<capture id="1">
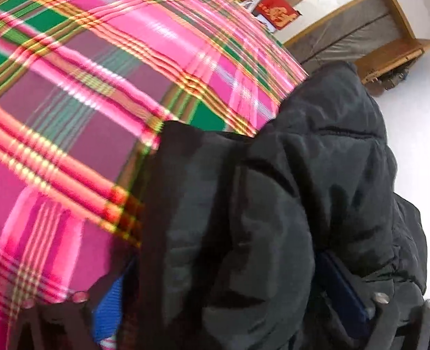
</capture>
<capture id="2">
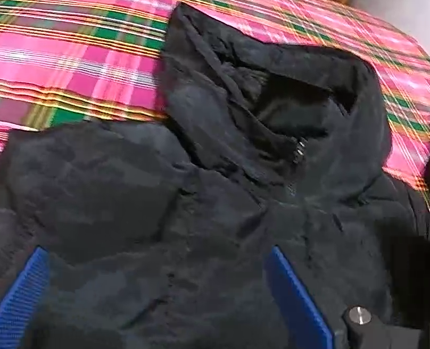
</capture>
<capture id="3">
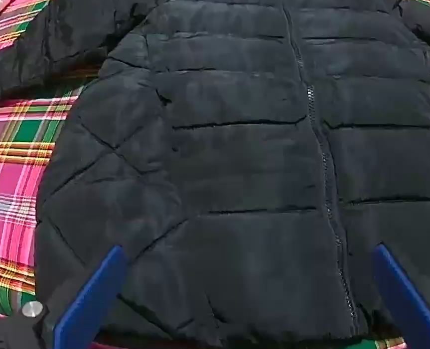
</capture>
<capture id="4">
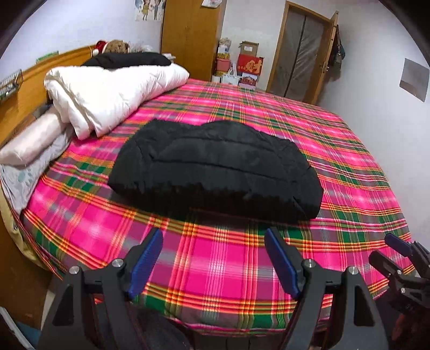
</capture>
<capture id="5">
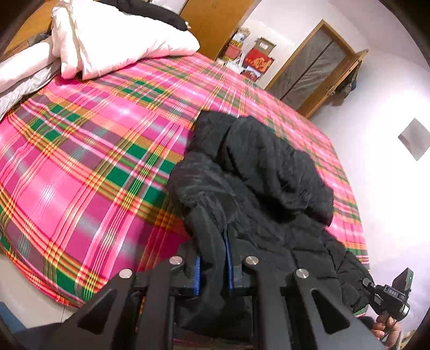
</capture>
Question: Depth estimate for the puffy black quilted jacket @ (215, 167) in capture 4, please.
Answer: 32.3 cm

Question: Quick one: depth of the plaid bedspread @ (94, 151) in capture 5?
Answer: 25.4 cm

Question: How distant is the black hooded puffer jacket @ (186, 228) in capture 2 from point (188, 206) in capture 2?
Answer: 1.5 cm

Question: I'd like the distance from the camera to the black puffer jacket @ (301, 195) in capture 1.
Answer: 7.8 cm

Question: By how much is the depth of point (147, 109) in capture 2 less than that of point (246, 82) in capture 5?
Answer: 67.4 cm

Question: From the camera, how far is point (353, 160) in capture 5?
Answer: 135.4 cm

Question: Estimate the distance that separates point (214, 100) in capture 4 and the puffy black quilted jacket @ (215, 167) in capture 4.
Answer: 71.2 cm

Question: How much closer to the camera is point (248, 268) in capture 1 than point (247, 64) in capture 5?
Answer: 199.1 cm

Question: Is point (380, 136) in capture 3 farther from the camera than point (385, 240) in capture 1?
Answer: yes

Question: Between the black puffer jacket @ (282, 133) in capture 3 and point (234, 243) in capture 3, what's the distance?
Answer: 10.9 cm

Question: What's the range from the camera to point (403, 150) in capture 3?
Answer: 24.8 cm

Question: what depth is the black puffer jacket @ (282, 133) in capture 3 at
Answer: 26.8 cm

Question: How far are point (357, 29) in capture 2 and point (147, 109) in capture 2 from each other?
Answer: 82.8 cm

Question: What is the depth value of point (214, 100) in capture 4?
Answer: 87.2 cm

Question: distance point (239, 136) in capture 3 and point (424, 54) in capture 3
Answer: 29.9 cm

